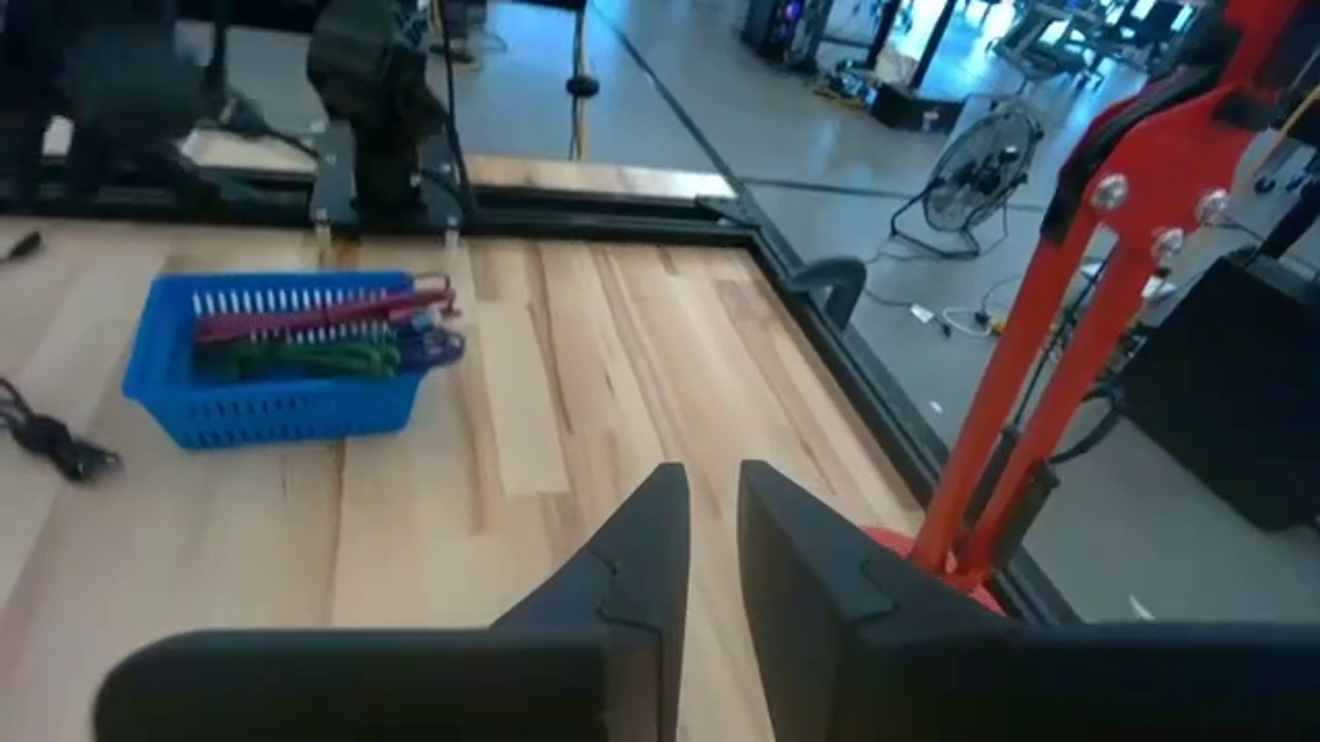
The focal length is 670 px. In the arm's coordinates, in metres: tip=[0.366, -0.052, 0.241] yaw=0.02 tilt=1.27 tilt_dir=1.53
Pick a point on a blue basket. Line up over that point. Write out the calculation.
Blue basket: pixel (213, 415)
Spot straight below the gripper: below the picture
Offset right in the picture ≈ -0.217 m
Offset up in the picture ≈ 0.198 m
Picture right, in the arm's axes = (cos(yaw), sin(yaw)) = (cos(0.02), sin(0.02)) = (1.000, 0.020)
Picture up, in the arm's axes = (-sin(yaw), cos(yaw)) = (-0.020, 1.000)
Move = offset right * picture right + offset up * picture up = -0.217 * (1.000, 0.020) + 0.198 * (-0.020, 1.000) = (-0.221, 0.194) m
New position = tip + move = (0.366, -0.052) + (-0.221, 0.194) = (0.145, 0.142) m
Length of the move = sqrt((-0.221)^2 + 0.194^2) = 0.294 m
Already lined up (within 0.02 m)? 0.294 >= 0.02, so no
